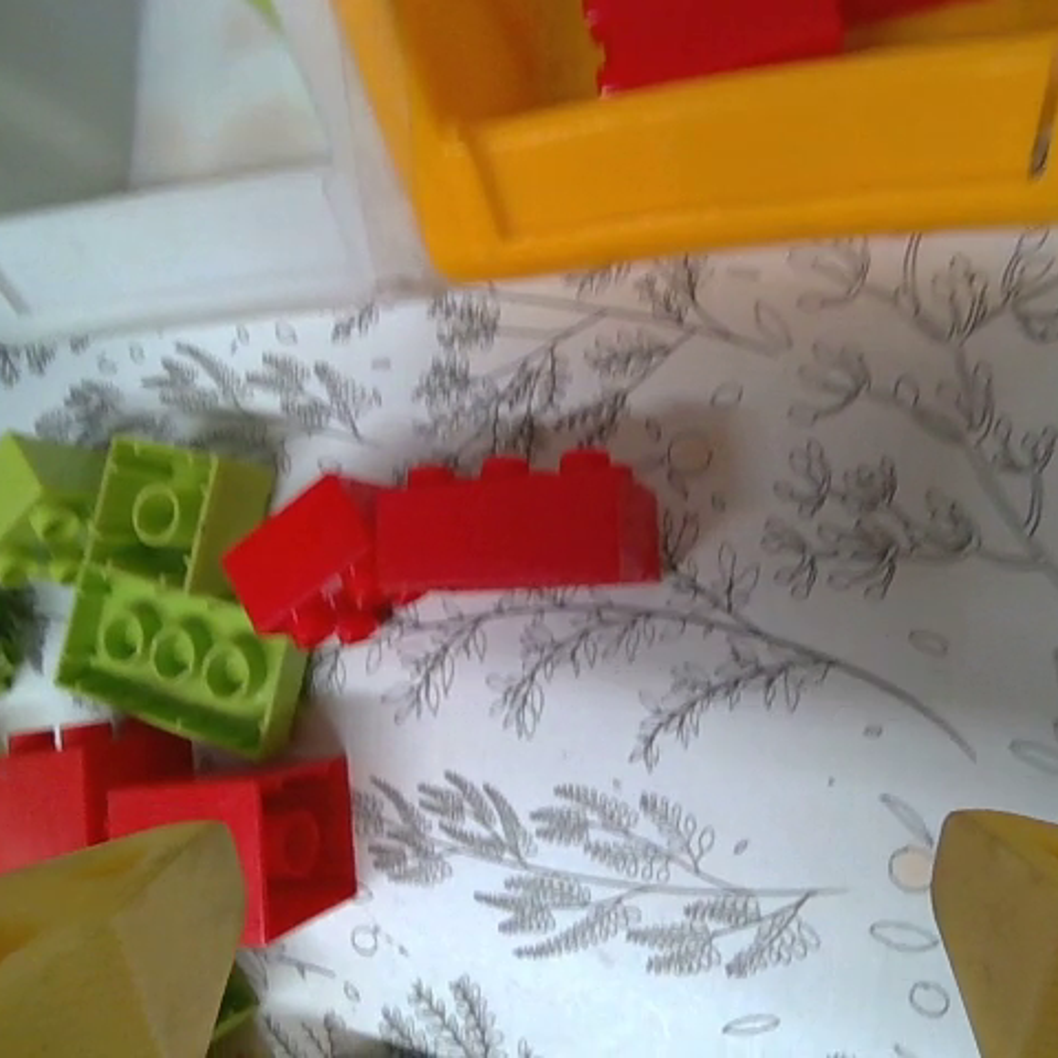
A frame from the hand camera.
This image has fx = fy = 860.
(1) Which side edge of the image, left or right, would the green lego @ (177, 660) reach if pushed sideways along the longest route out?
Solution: Right
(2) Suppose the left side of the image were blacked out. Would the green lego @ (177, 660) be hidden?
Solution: Yes
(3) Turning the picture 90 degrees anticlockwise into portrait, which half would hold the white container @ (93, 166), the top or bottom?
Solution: Bottom
